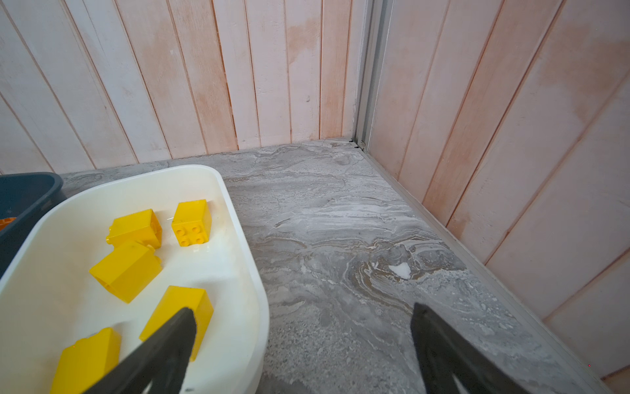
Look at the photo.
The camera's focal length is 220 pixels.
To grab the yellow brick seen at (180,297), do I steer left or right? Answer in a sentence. Aligning the TCP with the yellow brick seen at (180,297) requires a shift to the left.
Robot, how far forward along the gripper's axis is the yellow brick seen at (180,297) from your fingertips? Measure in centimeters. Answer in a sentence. In the gripper's forward direction, the gap from the tips to the yellow brick seen at (180,297) measures 6.1 cm.
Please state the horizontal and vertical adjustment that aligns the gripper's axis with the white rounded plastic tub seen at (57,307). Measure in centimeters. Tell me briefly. Move 20.2 cm to the left and 7.7 cm down.
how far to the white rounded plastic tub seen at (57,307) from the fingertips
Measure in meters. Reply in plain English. Straight-line range from the fingertips to the white rounded plastic tub seen at (57,307): 0.226 m.
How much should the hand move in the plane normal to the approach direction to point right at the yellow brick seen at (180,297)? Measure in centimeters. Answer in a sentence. It's 9.3 cm to the left and 6.2 cm down in the gripper's frame.
